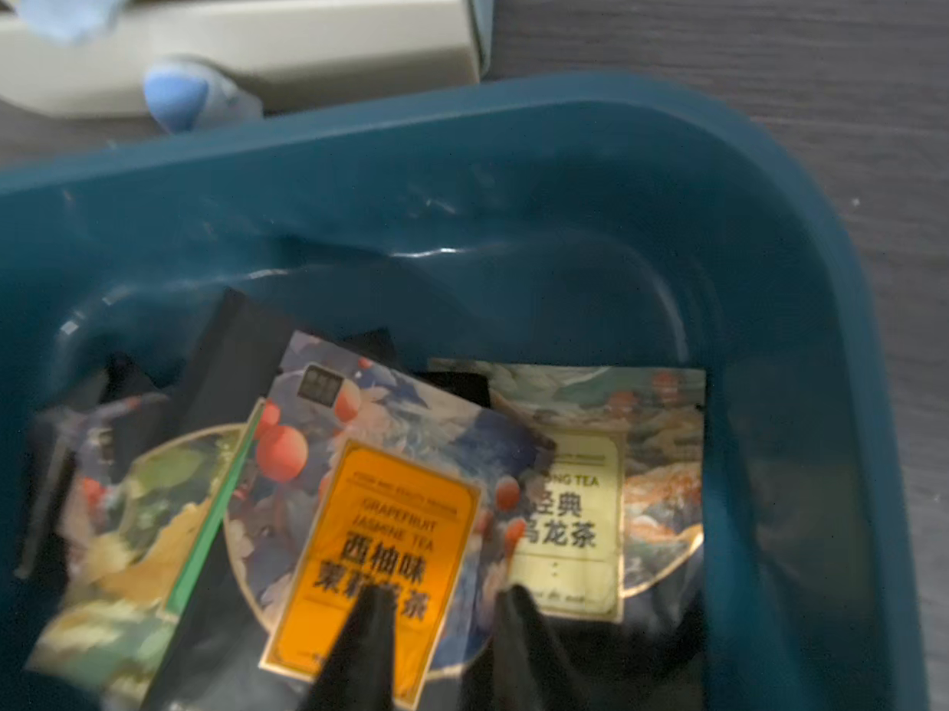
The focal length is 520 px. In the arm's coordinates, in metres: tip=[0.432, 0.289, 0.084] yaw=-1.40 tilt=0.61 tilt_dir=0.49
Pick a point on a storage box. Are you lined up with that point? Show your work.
Storage box: at (781, 208)
Where the gripper would land if it went straight down: (485, 562)
Error right in the picture ≈ 0.059 m
Error up in the picture ≈ 0.070 m
Picture right, in the arm's axes = (cos(yaw), sin(yaw)) = (cos(-1.40), sin(-1.40)) = (0.170, -0.985)
Picture up, in the arm's axes = (-sin(yaw), cos(yaw)) = (0.985, 0.170)
Move = error right · picture right + error up · picture up = 0.059 · (0.170, -0.985) + 0.070 · (0.985, 0.170) = (0.079, -0.046) m
Goal = tip + move = (0.432, 0.289) + (0.079, -0.046) = (0.511, 0.243) m
Distance to move = √(0.079² + (-0.046)²) = 0.091 m
Lined up (within 0.02 m)? 0.091 ≥ 0.02, so no
